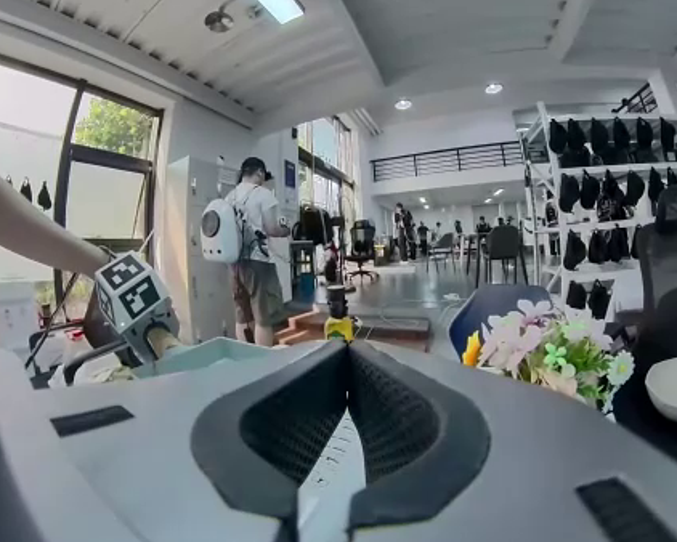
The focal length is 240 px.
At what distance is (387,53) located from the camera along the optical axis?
1791 millimetres

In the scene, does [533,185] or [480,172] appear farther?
[480,172]

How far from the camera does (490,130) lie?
3.711 metres

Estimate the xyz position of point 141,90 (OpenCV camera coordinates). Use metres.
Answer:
(-2.042, -1.697, 1.625)

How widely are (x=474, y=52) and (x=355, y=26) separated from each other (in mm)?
1387

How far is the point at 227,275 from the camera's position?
2.299 metres

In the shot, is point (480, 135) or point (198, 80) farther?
point (480, 135)

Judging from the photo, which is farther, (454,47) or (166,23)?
(454,47)

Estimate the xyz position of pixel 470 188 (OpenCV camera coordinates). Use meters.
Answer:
(2.647, -1.564, 4.229)

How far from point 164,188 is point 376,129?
411.9 centimetres

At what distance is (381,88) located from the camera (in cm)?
216.0

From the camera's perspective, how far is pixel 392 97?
220.9cm

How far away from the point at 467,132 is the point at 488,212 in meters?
1.731

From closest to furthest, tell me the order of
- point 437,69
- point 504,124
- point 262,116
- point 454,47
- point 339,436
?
point 339,436 → point 454,47 → point 437,69 → point 262,116 → point 504,124

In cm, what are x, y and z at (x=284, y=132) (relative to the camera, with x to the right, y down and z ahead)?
(-94.7, -233.1, 363.7)

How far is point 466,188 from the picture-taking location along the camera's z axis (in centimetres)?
425.2

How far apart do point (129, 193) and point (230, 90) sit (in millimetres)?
1677

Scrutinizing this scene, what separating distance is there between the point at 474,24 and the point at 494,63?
0.547m

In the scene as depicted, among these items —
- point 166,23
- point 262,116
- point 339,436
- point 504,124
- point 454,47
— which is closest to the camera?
point 339,436

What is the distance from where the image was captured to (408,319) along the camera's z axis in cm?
238.2

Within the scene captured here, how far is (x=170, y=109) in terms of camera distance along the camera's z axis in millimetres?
1972

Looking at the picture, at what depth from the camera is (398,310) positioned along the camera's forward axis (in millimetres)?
2687

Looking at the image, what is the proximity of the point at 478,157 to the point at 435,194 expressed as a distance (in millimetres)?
1141
